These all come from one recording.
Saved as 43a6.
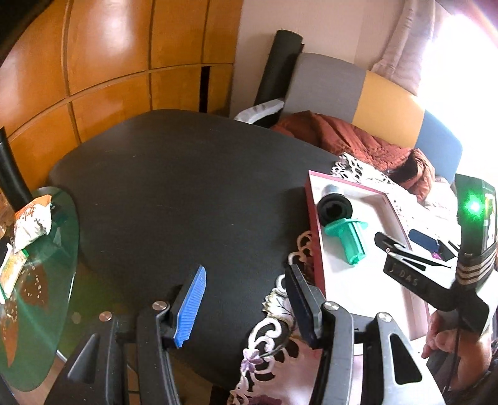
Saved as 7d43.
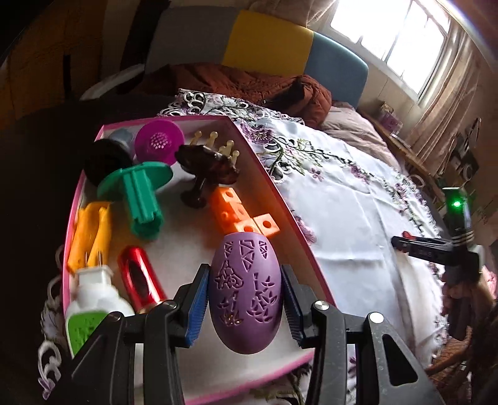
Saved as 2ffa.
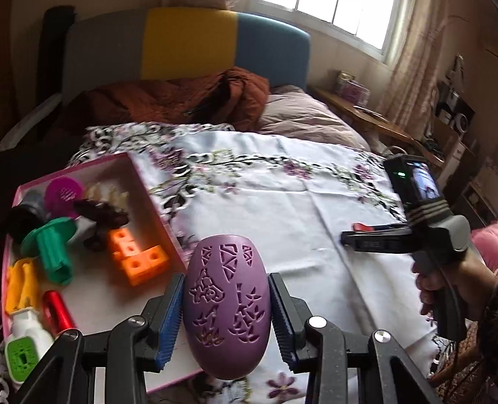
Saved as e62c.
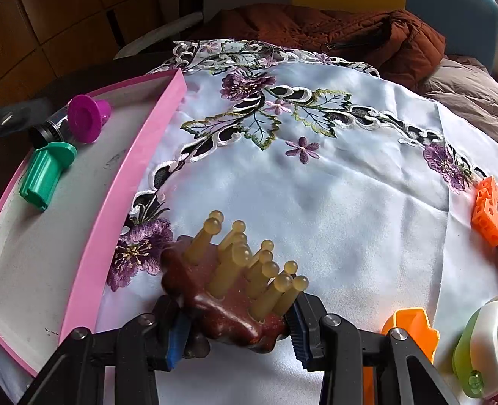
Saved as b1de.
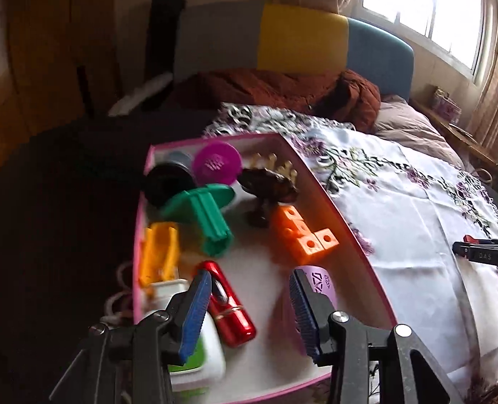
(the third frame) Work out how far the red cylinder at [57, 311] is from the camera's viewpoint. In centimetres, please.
12.3
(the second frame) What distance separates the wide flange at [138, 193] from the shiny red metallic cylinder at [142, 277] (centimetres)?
6.4
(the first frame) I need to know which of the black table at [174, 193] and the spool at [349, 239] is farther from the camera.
black table
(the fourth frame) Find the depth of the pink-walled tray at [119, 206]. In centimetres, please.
13.8
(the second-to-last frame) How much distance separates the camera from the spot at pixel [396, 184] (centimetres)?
15.8
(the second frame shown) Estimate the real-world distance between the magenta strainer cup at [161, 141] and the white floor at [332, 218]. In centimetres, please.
23.0
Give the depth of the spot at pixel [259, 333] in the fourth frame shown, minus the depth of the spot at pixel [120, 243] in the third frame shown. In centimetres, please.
-11.6
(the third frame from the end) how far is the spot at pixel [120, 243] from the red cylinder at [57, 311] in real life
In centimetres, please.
9.1
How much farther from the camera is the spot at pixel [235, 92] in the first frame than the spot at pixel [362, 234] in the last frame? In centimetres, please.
101.6
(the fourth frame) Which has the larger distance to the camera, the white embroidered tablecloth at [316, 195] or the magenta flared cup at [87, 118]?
magenta flared cup
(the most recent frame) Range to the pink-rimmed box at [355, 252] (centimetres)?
18.2
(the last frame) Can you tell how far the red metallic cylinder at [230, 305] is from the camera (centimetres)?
14.6
